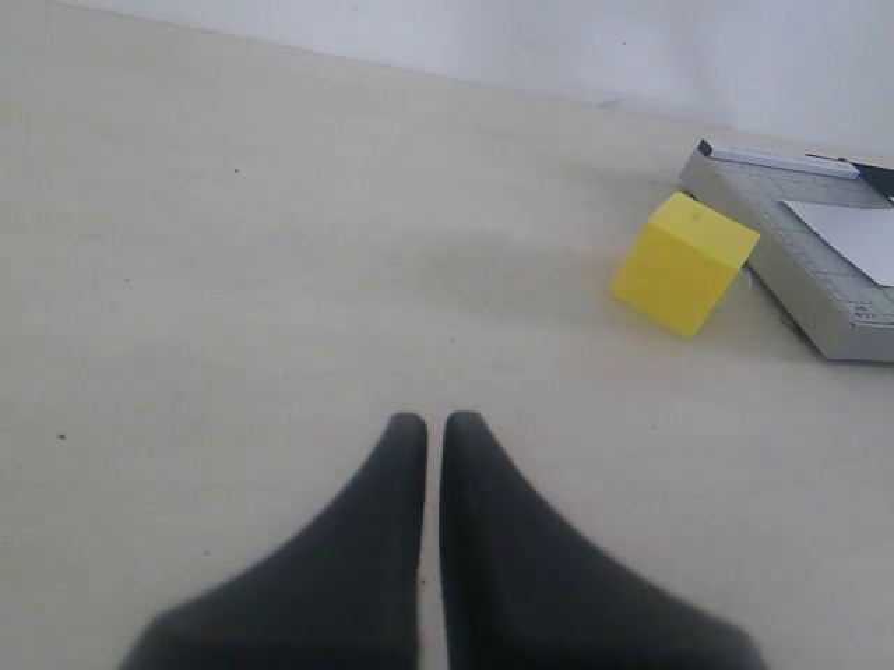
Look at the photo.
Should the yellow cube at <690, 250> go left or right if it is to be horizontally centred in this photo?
left
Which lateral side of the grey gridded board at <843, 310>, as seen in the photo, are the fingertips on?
left
